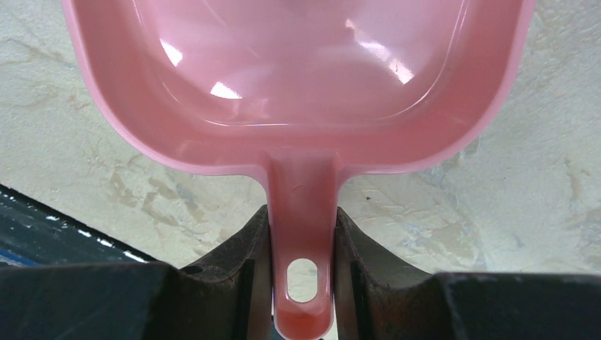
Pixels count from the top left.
**How far is the spot at pixel x=371, y=48 from where the picture was taken? Roughly is fine.**
Somewhere near 12 centimeters.

**Is the distance from the camera to the spot at pixel x=488, y=84 greater than the distance to the spot at pixel x=155, y=287? (yes/no)**
yes

**How far off is the spot at pixel x=215, y=258 from whoever took this picture? Roughly is fine.**
Roughly 8 centimeters from the viewpoint.

**From where this photo was taken, how far away is the spot at pixel x=328, y=200? Roughly is fine.**
The depth is 11 centimeters.

**Please report the distance between the lens and the spot at pixel x=490, y=51. Roughly is fine.**
10 centimeters.

**From the viewpoint of this shot, is the spot at pixel x=183, y=57 under 20 centimeters away? (yes/no)**
yes

